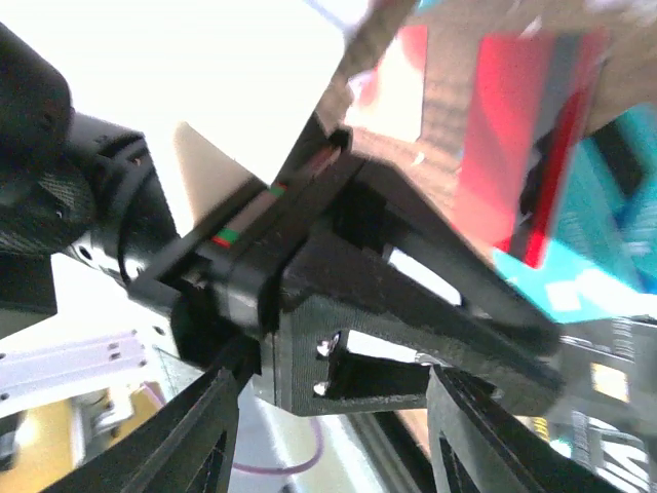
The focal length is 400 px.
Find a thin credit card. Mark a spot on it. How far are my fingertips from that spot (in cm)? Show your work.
Where the fingertips would meet: at (333, 391), depth ≈ 9.5 cm
Thin credit card: at (535, 82), depth ≈ 14.7 cm
Forward = object depth − fingertip depth = 14.7 − 9.5 = 5.2 cm
Right of the fingertips ≈ 7.6 cm
Down from the fingertips ≈ -9.5 cm
Distance = √(forward² + right² + down²) = √(5.2² + 7.6² + (-9.5)²) = 13.2 cm
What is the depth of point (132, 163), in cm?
13.2
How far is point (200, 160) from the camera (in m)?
0.096
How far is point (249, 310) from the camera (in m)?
0.091
